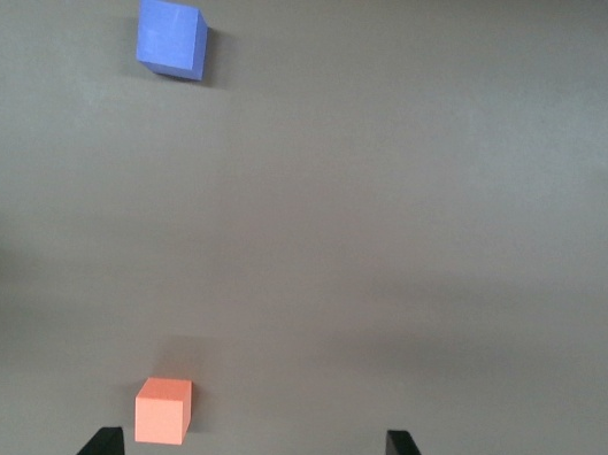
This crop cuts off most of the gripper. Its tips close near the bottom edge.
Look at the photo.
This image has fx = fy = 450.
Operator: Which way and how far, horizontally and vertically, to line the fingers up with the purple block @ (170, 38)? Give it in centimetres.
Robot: left: 10.9 cm; up: 27.2 cm
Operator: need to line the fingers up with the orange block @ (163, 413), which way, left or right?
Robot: left
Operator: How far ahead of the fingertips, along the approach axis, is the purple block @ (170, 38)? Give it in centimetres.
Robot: 33.0 cm
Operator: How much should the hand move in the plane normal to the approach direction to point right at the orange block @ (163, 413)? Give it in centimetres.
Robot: left: 14.5 cm; down: 15.8 cm
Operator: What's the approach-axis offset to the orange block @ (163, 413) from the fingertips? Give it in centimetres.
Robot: 38.5 cm
